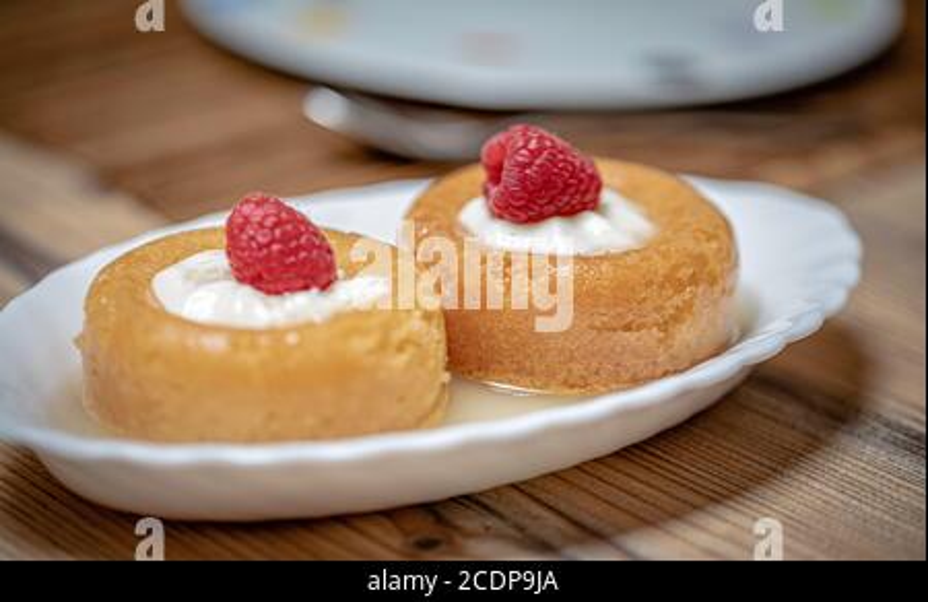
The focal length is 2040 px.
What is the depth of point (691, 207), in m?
0.414
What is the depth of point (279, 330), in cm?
34.9
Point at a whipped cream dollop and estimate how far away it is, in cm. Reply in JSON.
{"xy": [248, 304], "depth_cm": 35.8}
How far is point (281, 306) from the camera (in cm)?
35.8
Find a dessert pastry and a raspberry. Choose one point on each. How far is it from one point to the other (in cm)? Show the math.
Dessert pastry: pixel (256, 337), depth: about 34.9 cm
Raspberry: pixel (537, 176), depth: about 39.1 cm
Offset across the image: about 5.8 cm
Depth offset = 39.1 - 34.9 = 4.2 cm
Straight-line distance = sqrt(offset across the image^2 + depth offset^2) = sqrt(5.8^2 + 4.2^2) = 7.2 cm
